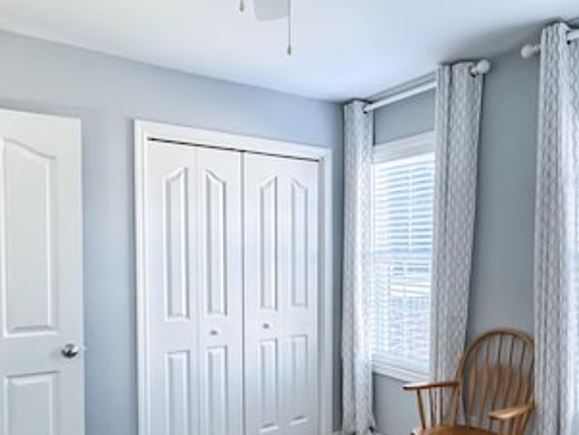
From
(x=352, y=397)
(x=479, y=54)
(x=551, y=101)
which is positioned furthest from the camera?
(x=352, y=397)

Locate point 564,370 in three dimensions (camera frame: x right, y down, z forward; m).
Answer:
(1.27, 0.71, 2.31)

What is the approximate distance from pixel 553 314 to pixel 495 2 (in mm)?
1418

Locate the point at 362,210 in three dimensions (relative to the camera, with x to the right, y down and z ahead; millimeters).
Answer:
(521, -40, 3719)

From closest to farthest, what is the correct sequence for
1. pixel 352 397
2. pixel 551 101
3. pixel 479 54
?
pixel 551 101 < pixel 479 54 < pixel 352 397

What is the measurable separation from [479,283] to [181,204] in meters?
1.80

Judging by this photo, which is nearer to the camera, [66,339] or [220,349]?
[66,339]

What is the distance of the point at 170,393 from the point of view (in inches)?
122

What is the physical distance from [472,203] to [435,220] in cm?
25

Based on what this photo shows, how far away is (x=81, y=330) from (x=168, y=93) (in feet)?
4.62

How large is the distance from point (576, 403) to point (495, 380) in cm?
49

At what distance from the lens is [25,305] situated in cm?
257

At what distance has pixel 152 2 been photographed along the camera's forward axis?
241 cm

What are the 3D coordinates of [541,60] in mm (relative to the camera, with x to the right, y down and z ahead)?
(1204, -741, 2522)

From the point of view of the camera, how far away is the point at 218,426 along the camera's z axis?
3253 millimetres

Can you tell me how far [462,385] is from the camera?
2.91 meters

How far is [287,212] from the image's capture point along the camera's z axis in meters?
3.64

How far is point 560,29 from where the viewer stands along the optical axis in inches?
96.0

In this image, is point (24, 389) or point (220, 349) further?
point (220, 349)

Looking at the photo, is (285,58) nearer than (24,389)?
No

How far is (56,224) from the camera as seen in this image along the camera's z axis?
105 inches

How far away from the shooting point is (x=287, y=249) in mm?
3623

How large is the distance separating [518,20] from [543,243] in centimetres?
104
